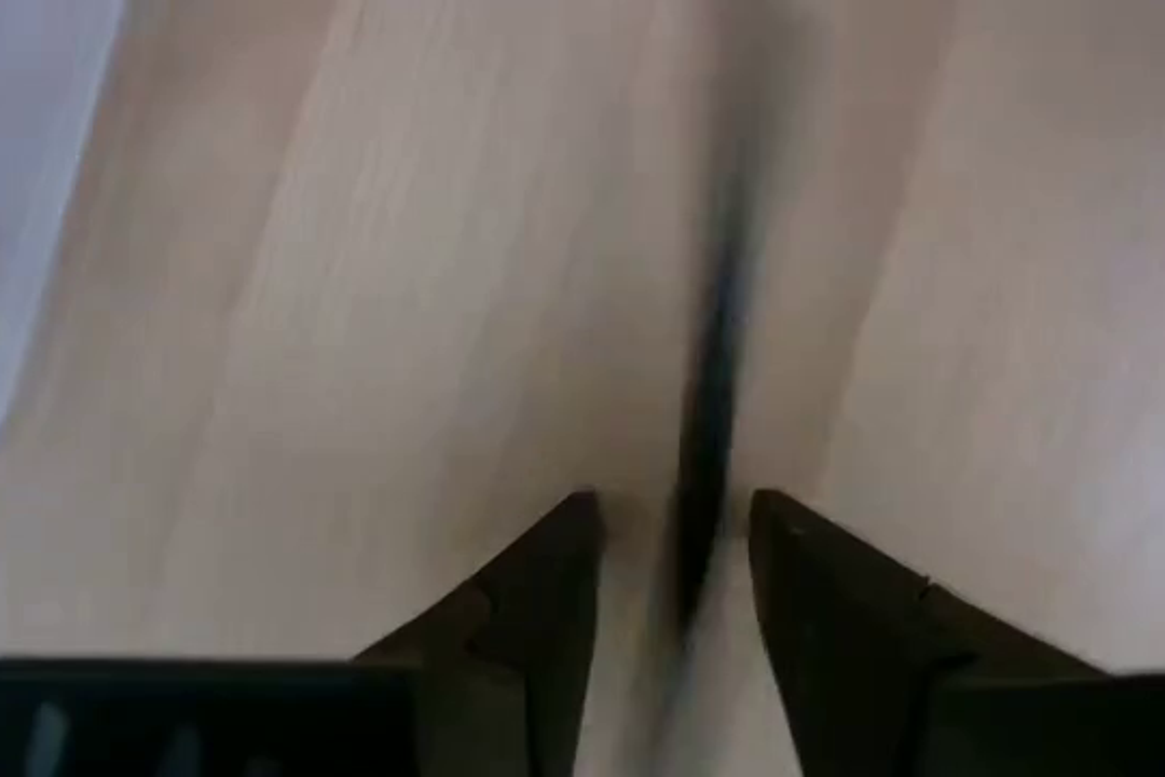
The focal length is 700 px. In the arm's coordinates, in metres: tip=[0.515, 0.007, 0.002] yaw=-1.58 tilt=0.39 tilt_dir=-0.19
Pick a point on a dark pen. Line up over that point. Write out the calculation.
Dark pen: pixel (713, 370)
Spot straight below the gripper: (664, 517)
Error right in the image ~ 0.008 m
Error up in the image ~ 0.023 m
Image right, in the arm's axes = (cos(yaw), sin(yaw)) = (cos(-1.58), sin(-1.58)) = (-0.009, -1.000)
Image up, in the arm's axes = (-sin(yaw), cos(yaw)) = (1.000, -0.009)
Move = error right * image right + error up * image up = 0.008 * (-0.009, -1.000) + 0.023 * (1.000, -0.009) = (0.023, -0.008) m
Goal = tip + move = (0.515, 0.007) + (0.023, -0.008) = (0.538, -0.001) m
Distance to move = sqrt(0.023**2 + (-0.008)**2) = 0.024 m
Lined up before moving (within 0.02 m)? 0.024 >= 0.02, so no
